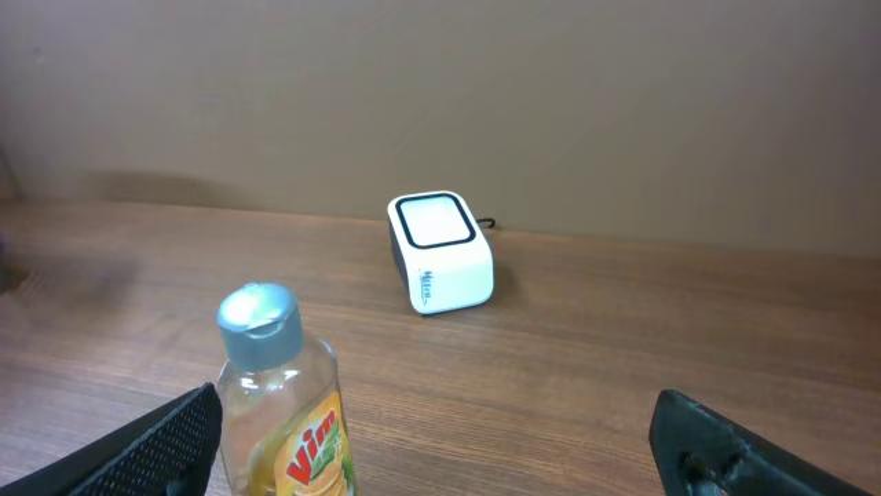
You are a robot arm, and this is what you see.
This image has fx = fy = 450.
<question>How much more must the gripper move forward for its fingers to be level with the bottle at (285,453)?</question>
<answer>6.6 cm along the approach axis.</answer>
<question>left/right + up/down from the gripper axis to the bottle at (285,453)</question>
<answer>The in-plane displacement from the gripper axis to the bottle at (285,453) amounts to 6.6 cm to the left and 9.1 cm down.</answer>
